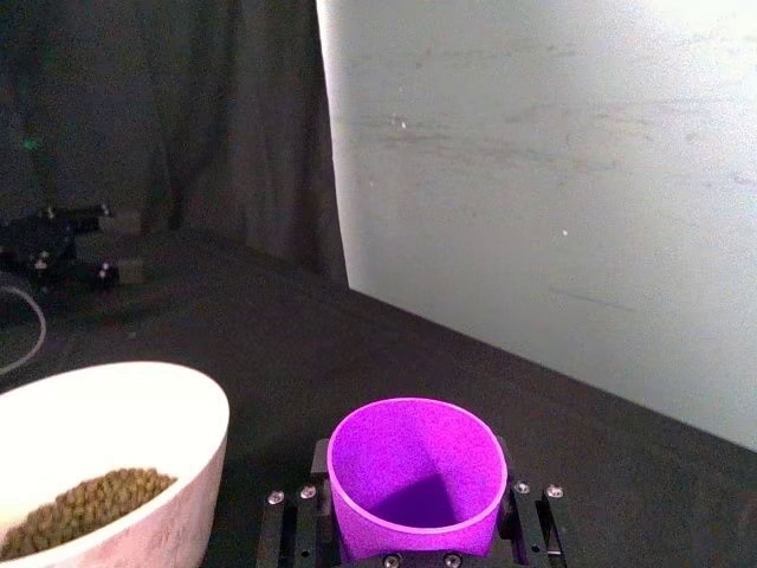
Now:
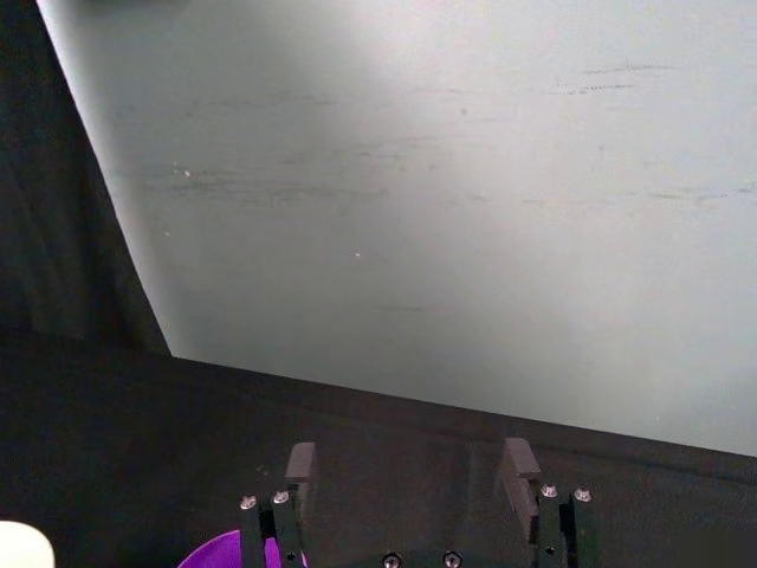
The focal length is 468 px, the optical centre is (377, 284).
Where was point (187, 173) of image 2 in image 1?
[403, 124]
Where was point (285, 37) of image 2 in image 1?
out of view
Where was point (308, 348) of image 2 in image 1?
[484, 323]
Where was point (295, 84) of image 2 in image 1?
[537, 33]
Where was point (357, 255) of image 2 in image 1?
[565, 232]
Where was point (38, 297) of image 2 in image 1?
[257, 222]
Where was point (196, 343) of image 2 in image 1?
[376, 295]
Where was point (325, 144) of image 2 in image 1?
[557, 103]
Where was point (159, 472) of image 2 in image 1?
[330, 387]
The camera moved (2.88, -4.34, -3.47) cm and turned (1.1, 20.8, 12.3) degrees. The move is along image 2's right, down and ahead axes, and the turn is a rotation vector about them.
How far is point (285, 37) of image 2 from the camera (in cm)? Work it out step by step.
In image 1: out of view, so can't triangulate
Depth ≈ 67.2 cm
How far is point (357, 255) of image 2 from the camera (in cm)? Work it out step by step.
In image 1: (565, 232)
Lens distortion: small
Corrected for the turn = (565, 232) rotated by (-1.1, -20.8, -12.3) degrees = (374, 226)
Parallax in y = 226 - 255 = -29 px
Pixels from centre = 226 - 284 = -58 px
Depth = (focal length * move down - pixels from centre * move ahead) / parallax = (468 * (-4.34) - (-58) * (-3.47)) / (-29) = (-2031.12 - 201.26) / (-29) = -2232.38 / (-29) = 77.0 cm
